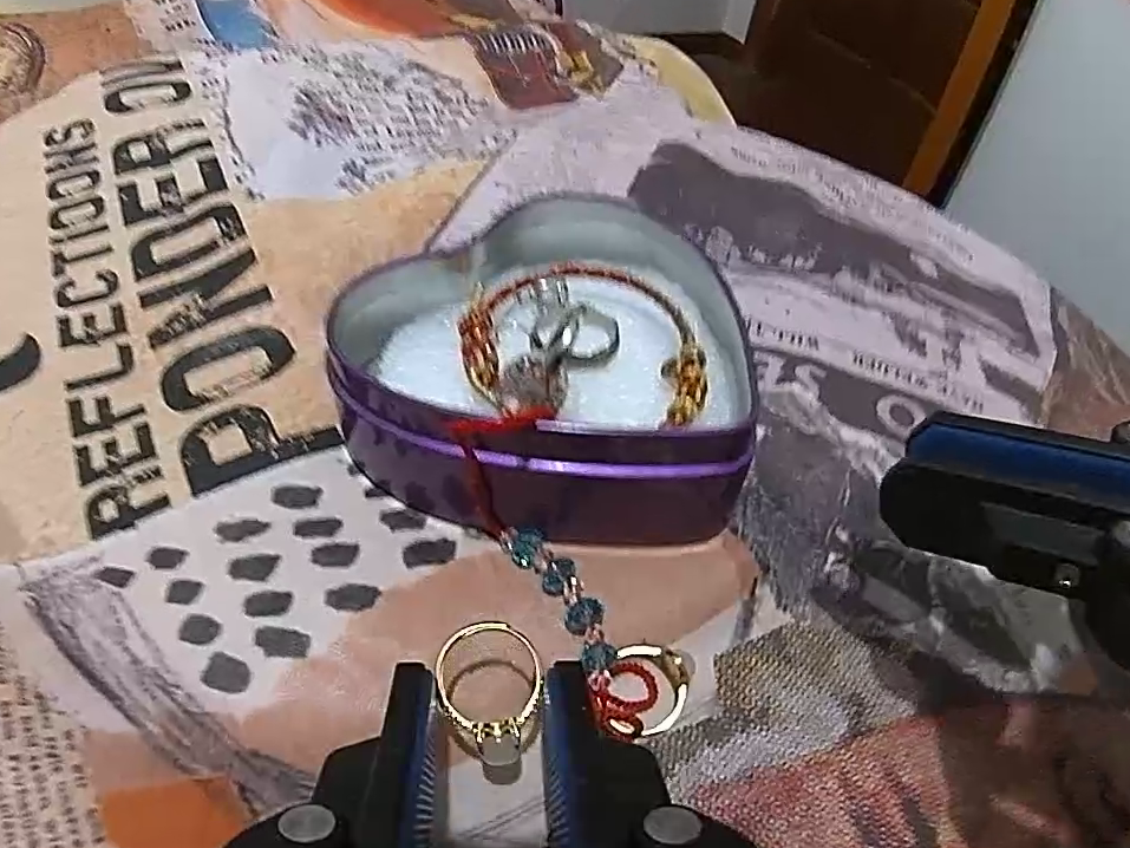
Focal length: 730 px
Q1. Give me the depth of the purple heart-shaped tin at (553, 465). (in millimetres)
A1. 145 mm

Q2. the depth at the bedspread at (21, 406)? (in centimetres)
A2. 17.9 cm

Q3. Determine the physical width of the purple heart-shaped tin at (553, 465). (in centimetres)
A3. 9.4 cm

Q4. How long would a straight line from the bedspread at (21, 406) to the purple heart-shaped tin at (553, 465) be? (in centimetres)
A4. 15.5 cm

